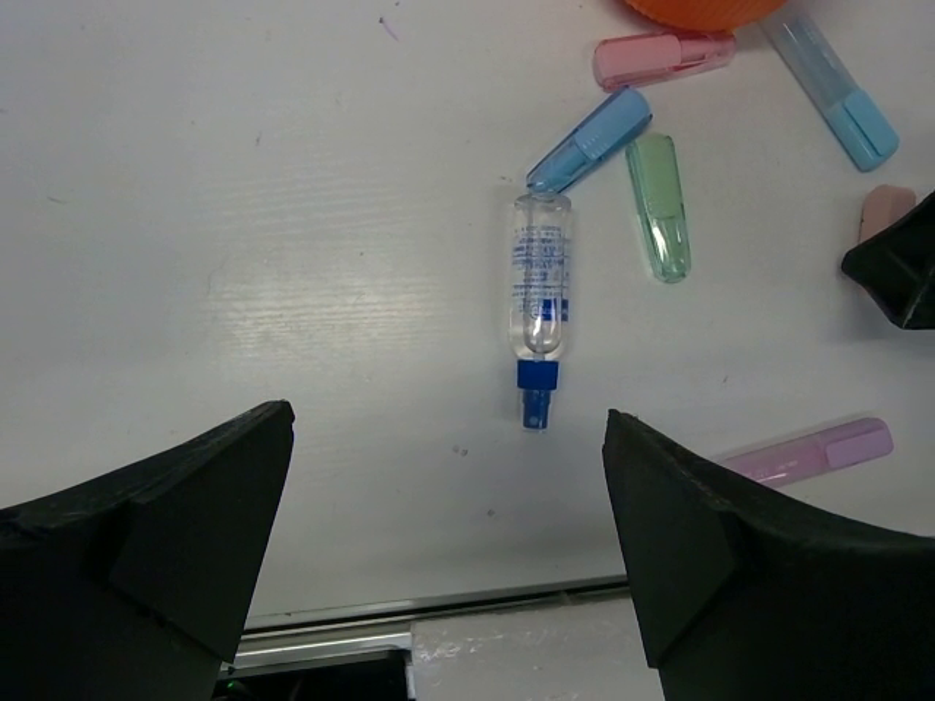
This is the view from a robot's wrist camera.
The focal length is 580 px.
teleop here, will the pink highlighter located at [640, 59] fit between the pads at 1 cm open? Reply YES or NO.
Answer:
NO
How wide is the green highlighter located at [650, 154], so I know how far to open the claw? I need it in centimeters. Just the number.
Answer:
2.5
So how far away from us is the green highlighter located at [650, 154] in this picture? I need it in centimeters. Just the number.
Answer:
32.7
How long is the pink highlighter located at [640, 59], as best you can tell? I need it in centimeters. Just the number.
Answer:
8.6
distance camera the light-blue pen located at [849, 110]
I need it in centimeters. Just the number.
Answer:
33.3
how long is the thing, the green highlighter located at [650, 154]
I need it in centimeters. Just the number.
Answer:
8.6
